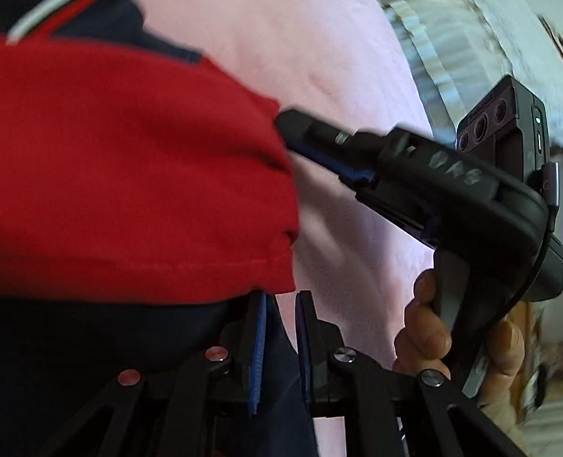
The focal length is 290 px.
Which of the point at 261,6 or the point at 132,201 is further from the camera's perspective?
the point at 261,6

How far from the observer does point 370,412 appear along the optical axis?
0.052 m

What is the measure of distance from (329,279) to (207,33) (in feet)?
0.536

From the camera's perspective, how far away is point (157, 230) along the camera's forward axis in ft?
0.292

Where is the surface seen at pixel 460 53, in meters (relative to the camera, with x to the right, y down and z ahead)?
(0.667, -0.647, 0.752)

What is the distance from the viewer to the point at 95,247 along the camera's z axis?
7.1cm

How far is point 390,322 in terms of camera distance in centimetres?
21.4

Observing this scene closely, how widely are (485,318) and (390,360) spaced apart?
0.437 ft

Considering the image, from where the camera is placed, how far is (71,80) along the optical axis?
68 mm

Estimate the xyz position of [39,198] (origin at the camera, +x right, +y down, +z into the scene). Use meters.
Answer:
(-0.070, -0.009, 0.060)

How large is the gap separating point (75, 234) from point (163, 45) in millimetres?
97

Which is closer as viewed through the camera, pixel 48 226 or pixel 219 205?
pixel 48 226

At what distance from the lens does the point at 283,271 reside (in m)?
0.128

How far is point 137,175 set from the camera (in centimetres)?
8.7

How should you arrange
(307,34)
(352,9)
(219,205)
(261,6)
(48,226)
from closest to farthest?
(48,226), (219,205), (261,6), (307,34), (352,9)

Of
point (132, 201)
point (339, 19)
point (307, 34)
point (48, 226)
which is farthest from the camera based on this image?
point (339, 19)

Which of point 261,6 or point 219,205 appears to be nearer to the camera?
point 219,205

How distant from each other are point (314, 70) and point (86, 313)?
0.214 meters

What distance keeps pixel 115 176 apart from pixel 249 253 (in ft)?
0.199

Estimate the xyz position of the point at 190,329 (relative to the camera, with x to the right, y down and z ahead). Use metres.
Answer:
(-0.033, 0.037, 0.097)

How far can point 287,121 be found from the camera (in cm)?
12.7

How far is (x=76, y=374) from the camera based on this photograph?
64mm

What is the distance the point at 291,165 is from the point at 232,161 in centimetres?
5.2
